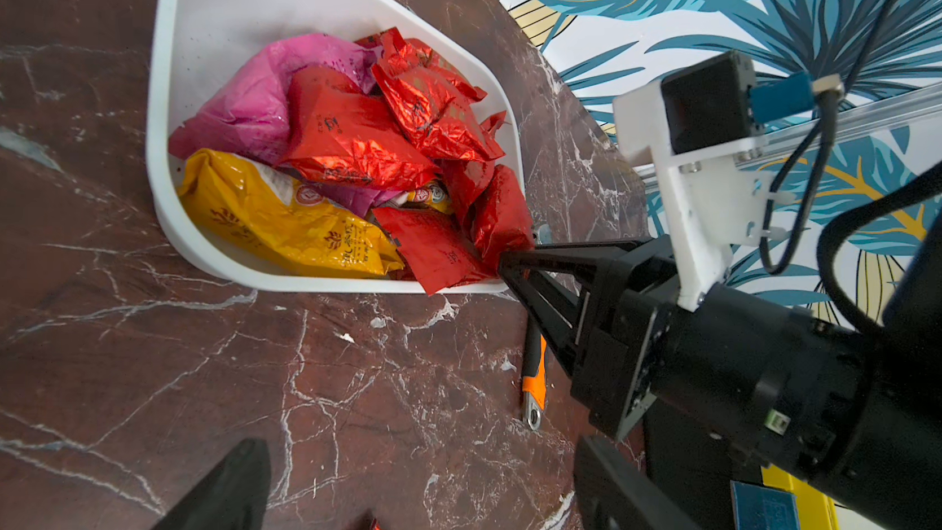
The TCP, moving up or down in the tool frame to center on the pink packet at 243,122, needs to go 2 inches up.
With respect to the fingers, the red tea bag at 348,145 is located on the left.
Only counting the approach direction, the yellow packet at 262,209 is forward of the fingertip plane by 4 inches.
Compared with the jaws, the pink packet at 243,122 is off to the left.
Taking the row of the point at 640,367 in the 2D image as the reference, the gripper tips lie below it.
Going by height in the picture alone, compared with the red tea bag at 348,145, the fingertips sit lower.
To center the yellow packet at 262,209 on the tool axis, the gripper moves 3 inches left and 1 inch up.
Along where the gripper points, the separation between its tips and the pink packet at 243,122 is 4 inches.
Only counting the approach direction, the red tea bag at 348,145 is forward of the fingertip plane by 4 inches.
